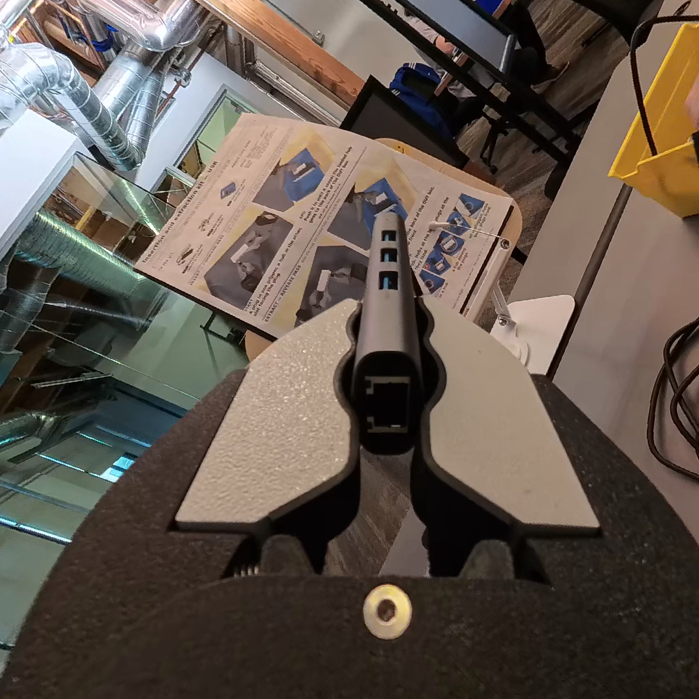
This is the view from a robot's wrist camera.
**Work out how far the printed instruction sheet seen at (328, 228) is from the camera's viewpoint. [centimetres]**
49.3 centimetres, roughly.

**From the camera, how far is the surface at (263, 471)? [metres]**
0.074 metres or so.

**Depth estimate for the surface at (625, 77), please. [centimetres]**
Close to 66.2 centimetres.

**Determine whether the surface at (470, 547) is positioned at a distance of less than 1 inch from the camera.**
no

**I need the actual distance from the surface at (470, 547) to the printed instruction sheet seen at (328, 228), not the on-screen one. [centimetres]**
Somewhere around 46.3 centimetres.

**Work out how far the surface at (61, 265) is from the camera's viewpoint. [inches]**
It's roughly 156.7 inches from the lens.

